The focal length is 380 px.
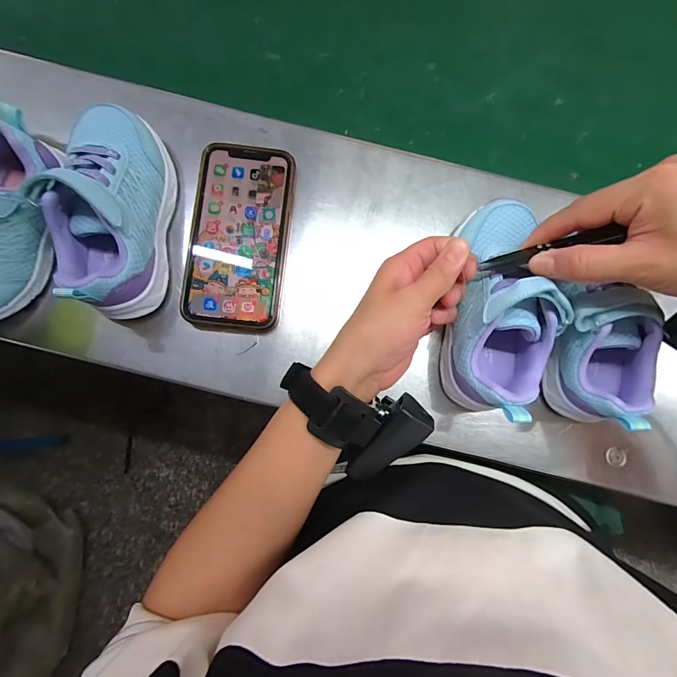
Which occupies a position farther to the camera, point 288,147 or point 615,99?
point 615,99

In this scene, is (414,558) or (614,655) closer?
(614,655)

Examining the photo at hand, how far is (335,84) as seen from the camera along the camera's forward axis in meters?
0.357

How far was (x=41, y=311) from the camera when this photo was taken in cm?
32.3

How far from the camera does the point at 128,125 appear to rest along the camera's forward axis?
0.284 m

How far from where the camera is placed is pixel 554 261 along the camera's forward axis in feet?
0.755

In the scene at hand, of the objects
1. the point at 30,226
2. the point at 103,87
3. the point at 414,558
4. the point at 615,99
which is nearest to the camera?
the point at 414,558

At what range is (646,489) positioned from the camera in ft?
1.024

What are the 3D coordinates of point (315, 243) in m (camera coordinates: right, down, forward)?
(-0.019, -0.080, 0.315)

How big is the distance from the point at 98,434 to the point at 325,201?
998 mm

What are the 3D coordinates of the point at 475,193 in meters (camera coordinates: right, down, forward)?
(0.119, -0.125, 0.325)

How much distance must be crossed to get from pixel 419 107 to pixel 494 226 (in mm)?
160

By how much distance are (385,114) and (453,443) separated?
1.004ft

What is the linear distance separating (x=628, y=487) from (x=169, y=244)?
435 mm

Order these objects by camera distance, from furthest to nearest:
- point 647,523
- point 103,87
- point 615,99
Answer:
point 647,523
point 615,99
point 103,87

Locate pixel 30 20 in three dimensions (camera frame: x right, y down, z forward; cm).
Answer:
(-28.6, -29.5, 34.9)

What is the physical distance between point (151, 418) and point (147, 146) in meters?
0.883

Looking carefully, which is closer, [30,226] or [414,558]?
[414,558]

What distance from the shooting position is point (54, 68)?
0.332 metres

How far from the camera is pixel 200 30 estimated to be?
0.348 metres

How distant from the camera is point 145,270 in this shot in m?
0.281

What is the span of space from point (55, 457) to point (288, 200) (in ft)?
3.491

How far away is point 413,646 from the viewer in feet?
0.586
